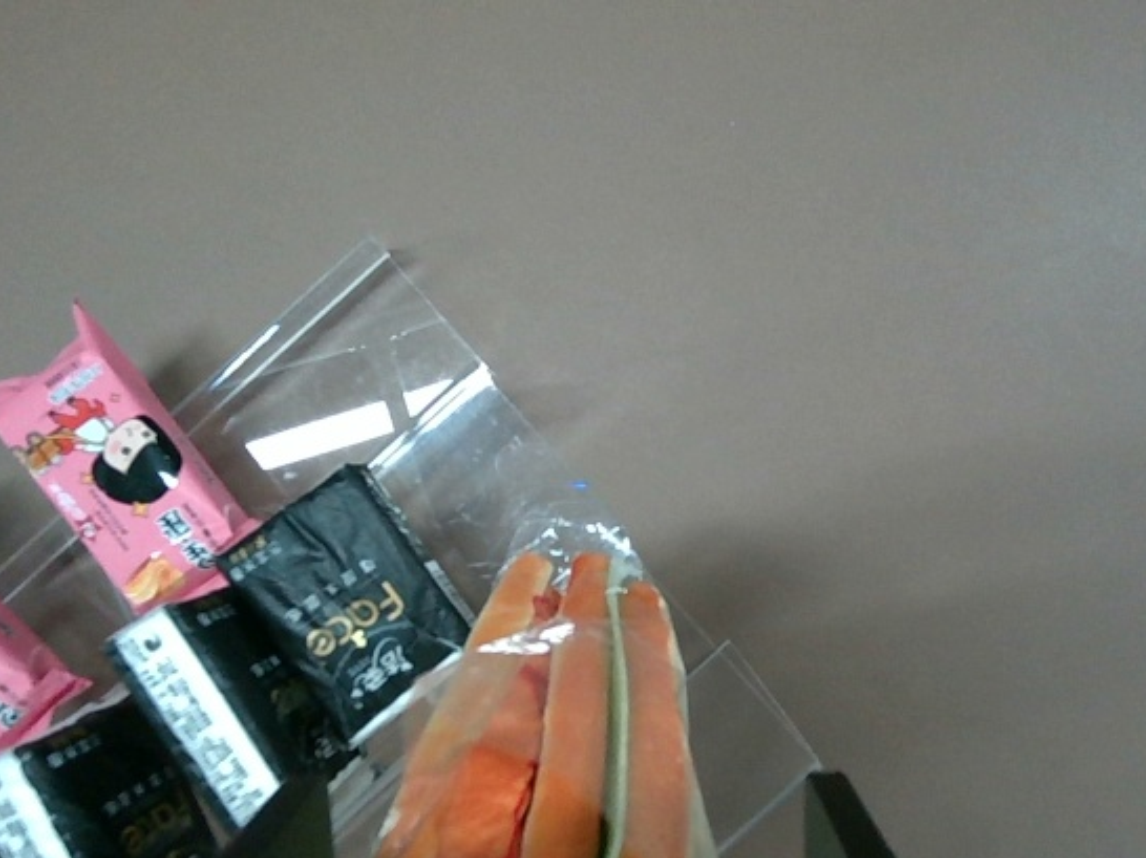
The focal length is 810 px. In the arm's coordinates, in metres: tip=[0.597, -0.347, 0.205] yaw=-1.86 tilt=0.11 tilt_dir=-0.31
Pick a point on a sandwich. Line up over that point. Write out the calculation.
Sandwich: pixel (557, 735)
Where the gripper would land: (575, 782)
Offset right in the image ≈ -0.002 m
Offset up in the image ≈ 0.011 m
Image right, in the arm's axes = (cos(yaw), sin(yaw)) = (cos(-1.86), sin(-1.86)) = (-0.285, -0.958)
Image up, in the arm's axes = (-sin(yaw), cos(yaw)) = (0.958, -0.285)
Move = offset right × image right + offset up × image up = -0.002 × (-0.285, -0.958) + 0.011 × (0.958, -0.285) = (0.011, -0.001) m
New position = tip + move = (0.597, -0.347) + (0.011, -0.001) = (0.608, -0.348) m
Distance to move = √(0.011² + (-0.001)²) = 0.011 m
Already lined up (within 0.02 m)? 0.011 < 0.02, so yes
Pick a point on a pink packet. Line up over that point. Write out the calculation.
Pink packet: pixel (112, 454)
Where the gripper would land: (575, 782)
Offset right in the image ≈ -0.180 m
Offset up in the image ≈ 0.074 m
Image right, in the arm's axes = (cos(yaw), sin(yaw)) = (cos(-1.86), sin(-1.86)) = (-0.285, -0.958)
Image up, in the arm's axes = (-sin(yaw), cos(yaw)) = (0.958, -0.285)
Move = offset right × image right + offset up × image up = -0.180 × (-0.285, -0.958) + 0.074 × (0.958, -0.285) = (0.122, 0.151) m
New position = tip + move = (0.597, -0.347) + (0.122, 0.151) = (0.719, -0.196) m
Distance to move = √(0.122² + 0.151²) = 0.194 m
Already lined up (within 0.02 m)? 0.194 ≥ 0.02, so no
